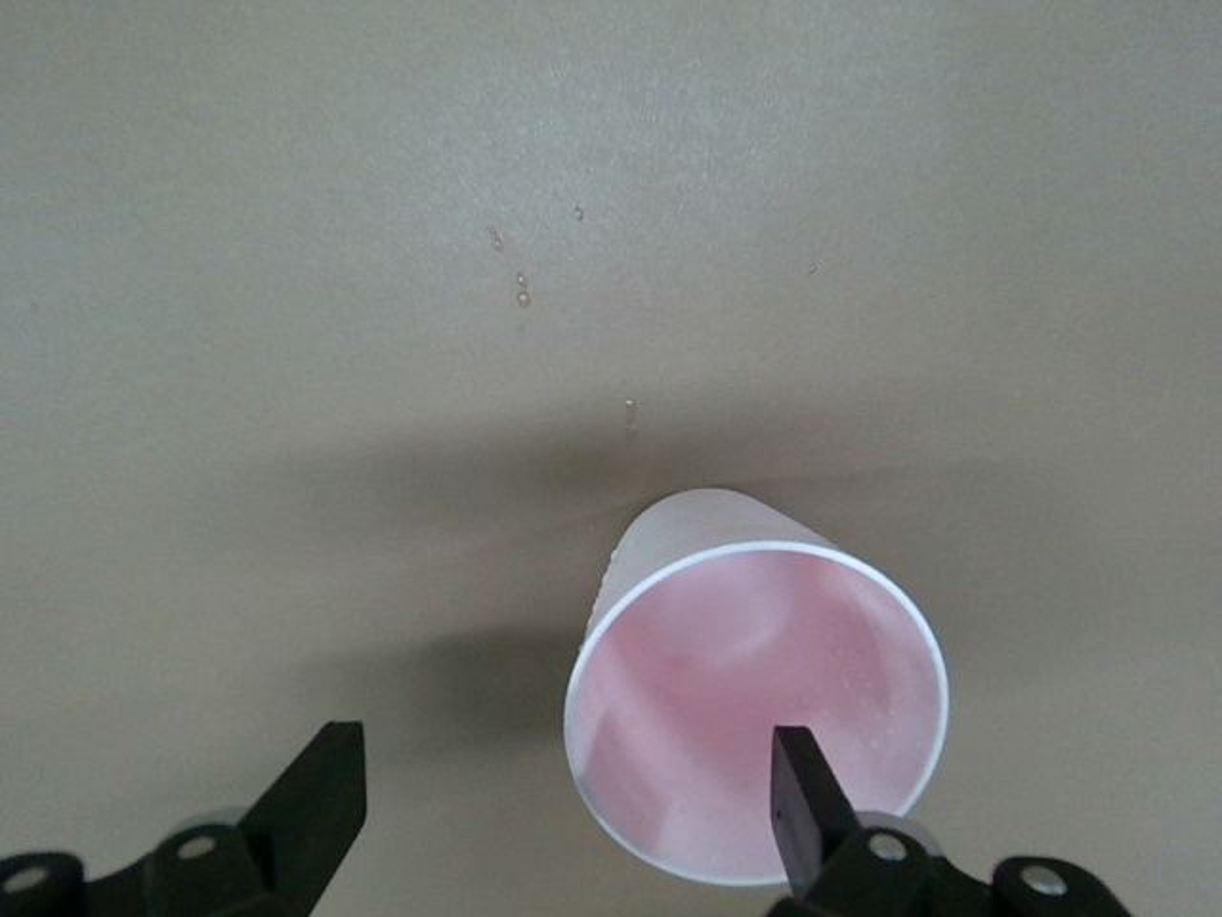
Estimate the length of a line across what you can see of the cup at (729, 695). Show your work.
Real size ≈ 7.4 cm
Edges: (591, 621), (917, 797)
Size in the image = √((917 - 591)² + (797 - 621)²) = 370 px
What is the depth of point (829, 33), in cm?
19.4
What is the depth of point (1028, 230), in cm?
20.6
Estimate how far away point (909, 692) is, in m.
0.155
